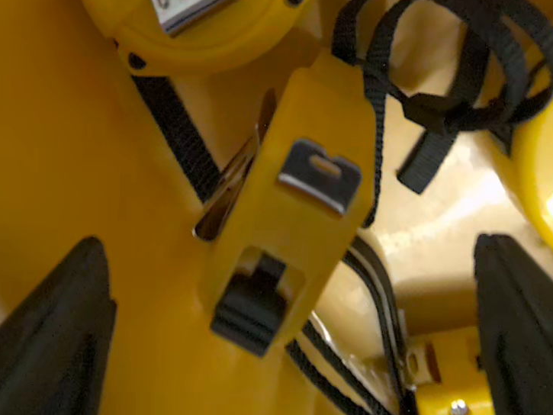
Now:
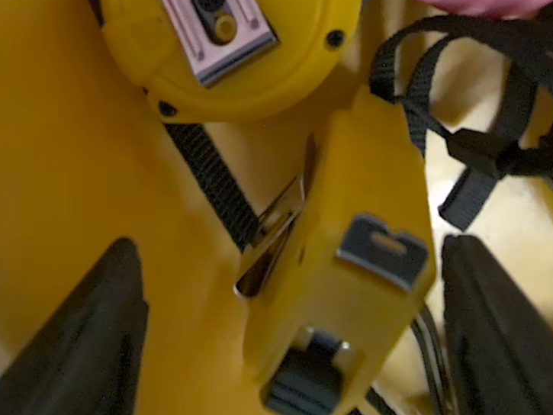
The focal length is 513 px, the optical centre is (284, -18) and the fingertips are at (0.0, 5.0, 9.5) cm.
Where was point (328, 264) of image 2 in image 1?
[270, 186]
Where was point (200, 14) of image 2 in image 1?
out of view
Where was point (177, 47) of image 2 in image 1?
out of view
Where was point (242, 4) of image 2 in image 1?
out of view
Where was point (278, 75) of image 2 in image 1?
[239, 28]
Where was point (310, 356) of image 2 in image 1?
[255, 282]
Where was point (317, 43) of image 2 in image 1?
out of view
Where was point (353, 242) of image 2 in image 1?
[293, 165]
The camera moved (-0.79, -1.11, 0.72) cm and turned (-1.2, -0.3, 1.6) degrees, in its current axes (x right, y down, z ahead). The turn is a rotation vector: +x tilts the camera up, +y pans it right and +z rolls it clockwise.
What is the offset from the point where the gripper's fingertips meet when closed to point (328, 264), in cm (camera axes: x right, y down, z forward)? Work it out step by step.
In image 1: (270, 186)
Lens distortion: small
Corrected for the turn = (270, 186) rotated by (1.2, 0.3, -1.6) degrees = (278, 174)
Shift in y = 174 - 264 = -90 px
Pixels from centre = 174 - (-18) = 192 px
Depth = (focal length × move down - pixels from centre × move ahead) / shift = (513 × (-1.11) - 192 × 0.72) / (-90) = (-569.43 - 138.24) / (-90) = -707.67 / (-90) = 7.9 cm
Right of the camera ≈ 0.7 cm
Down from the camera ≈ 4.1 cm
From the fingertips = (right, down, depth) - fingertips = (0.7, 4.1, 7.9) - (0.0, 5.0, 9.5) = (0.7, -0.9, -1.6) cm
Would closing now pinch that exact spot? maybe
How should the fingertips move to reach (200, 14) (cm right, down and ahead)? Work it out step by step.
In image 1: out of view, so can't triangulate
Estimated depth ≈ 10.7 cm
Right of the camera = (x - centre x) × depth / focal length = (200 - 284) × 10.7 / 513 = -1.8 cm
Down from the camera = (y - centre y) × depth / focal length = (14 - (-18)) × 10.7 / 513 = 0.7 cm
From the fingertips = (right, down, depth) - fingertips = (-1.8, 0.7, 10.7) - (0.0, 5.0, 9.5) = (-1.8, -4.3, 1.2) cm
Would closing now pinch that exact spot? no
